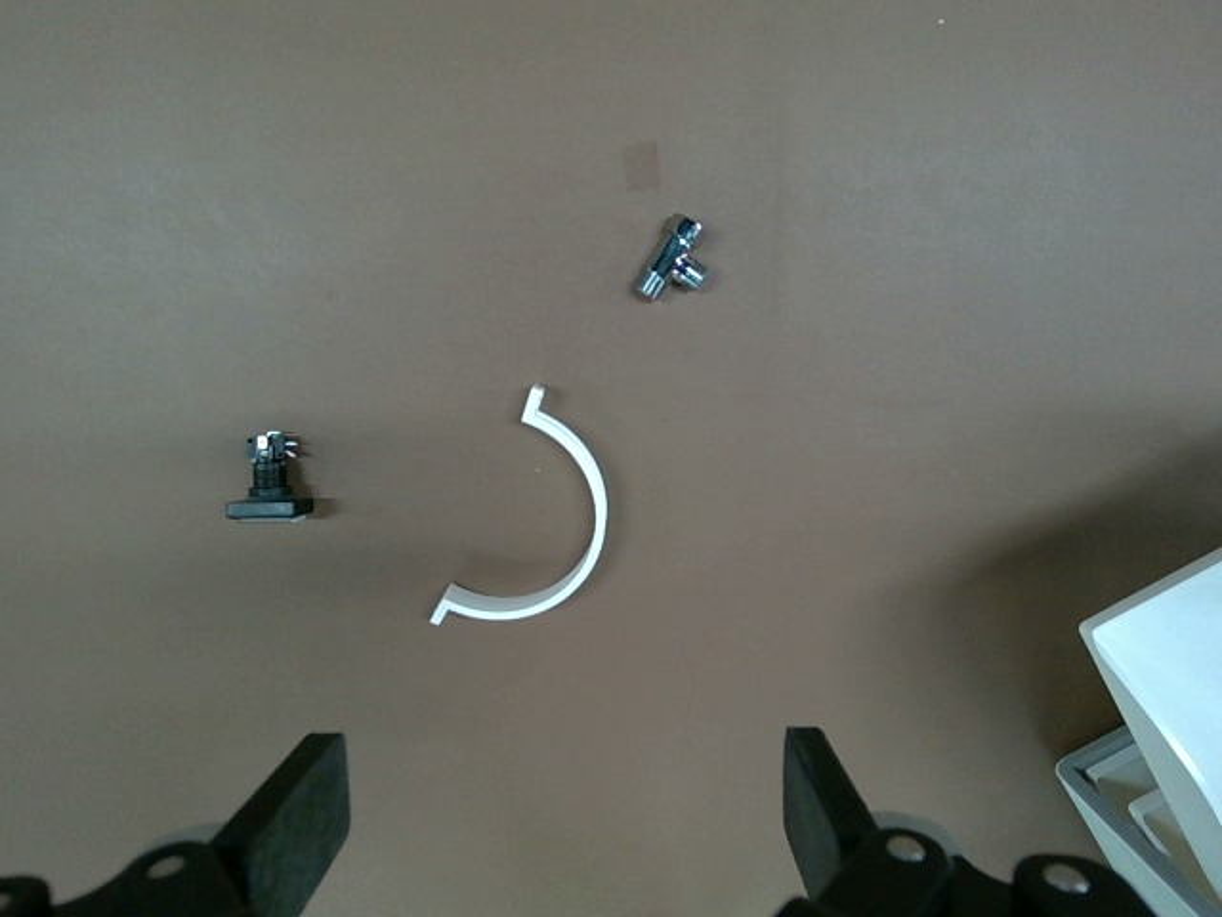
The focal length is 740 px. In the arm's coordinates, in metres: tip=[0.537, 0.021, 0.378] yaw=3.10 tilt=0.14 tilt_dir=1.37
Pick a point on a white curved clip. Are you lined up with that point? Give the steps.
White curved clip: pixel (468, 602)
Going straight down, the gripper lands at: (614, 434)
Gap right in the picture ≈ -0.112 m
Gap up in the picture ≈ -0.124 m
Picture right, in the arm's axes = (cos(yaw), sin(yaw)) = (cos(3.10), sin(3.10)) = (-0.999, 0.042)
Picture up, in the arm's axes = (-sin(yaw), cos(yaw)) = (-0.042, -0.999)
Move = gap right × picture right + gap up × picture up = -0.112 × (-0.999, 0.042) + (-0.124) × (-0.042, -0.999) = (0.117, 0.119) m
Target = tip + move = (0.537, 0.021) + (0.117, 0.119) = (0.654, 0.140) m
Distance to move = √(0.117² + 0.119²) = 0.167 m
Lined up (within 0.02 m)? 0.167 ≥ 0.02, so no
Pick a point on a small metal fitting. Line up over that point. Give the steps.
Small metal fitting: pixel (673, 266)
Going straight down, the gripper lands at: (614, 434)
Gap right in the picture ≈ 0.042 m
Gap up in the picture ≈ 0.117 m
Picture right, in the arm's axes = (cos(yaw), sin(yaw)) = (cos(3.10), sin(3.10)) = (-0.999, 0.042)
Picture up, in the arm's axes = (-sin(yaw), cos(yaw)) = (-0.042, -0.999)
Move = gap right × picture right + gap up × picture up = 0.042 × (-0.999, 0.042) + 0.117 × (-0.042, -0.999) = (-0.047, -0.115) m
Target = tip + move = (0.537, 0.021) + (-0.047, -0.115) = (0.490, -0.094) m
Distance to move = √((-0.047)² + (-0.115)²) = 0.124 m
Already lined up (within 0.02 m)? 0.124 ≥ 0.02, so no
